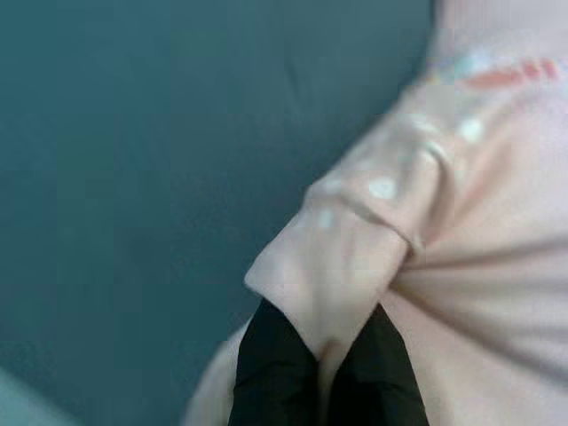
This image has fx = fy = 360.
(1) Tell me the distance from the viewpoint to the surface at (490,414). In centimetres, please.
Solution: about 8.7 cm
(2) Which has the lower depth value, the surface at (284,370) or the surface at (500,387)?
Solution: the surface at (284,370)
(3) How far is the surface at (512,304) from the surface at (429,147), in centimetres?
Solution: about 4.7 cm
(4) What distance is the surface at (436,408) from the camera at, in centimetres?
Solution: about 8.6 cm
